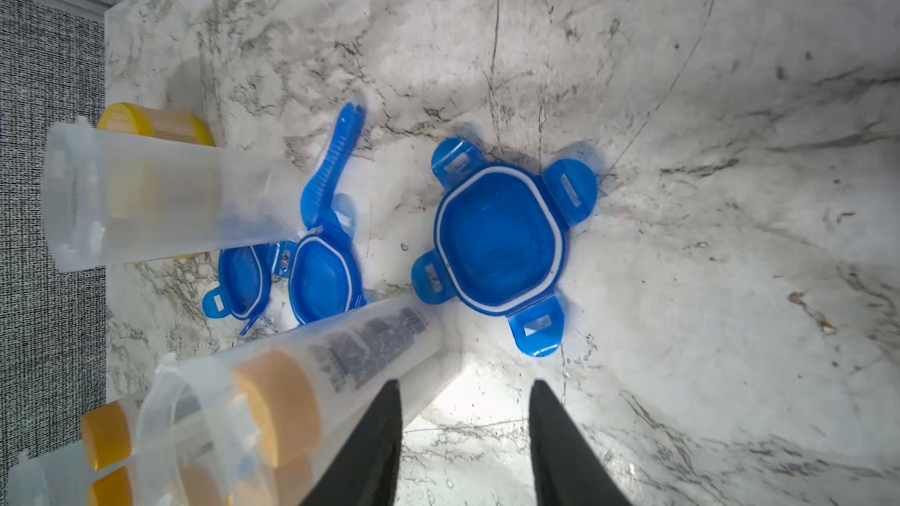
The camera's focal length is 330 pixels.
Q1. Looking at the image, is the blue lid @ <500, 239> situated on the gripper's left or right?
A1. Horizontally, the blue lid @ <500, 239> is offset from the gripper to the right.

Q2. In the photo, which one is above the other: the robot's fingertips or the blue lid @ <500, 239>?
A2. The blue lid @ <500, 239> appears above the robot's fingertips in the photo.

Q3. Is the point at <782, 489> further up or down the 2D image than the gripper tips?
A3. The point at <782, 489> is further down in the 2D image.

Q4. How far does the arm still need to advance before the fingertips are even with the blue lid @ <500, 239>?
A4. The remaining forward travel before the fingers are even with the blue lid @ <500, 239> is 11.8 centimetres.

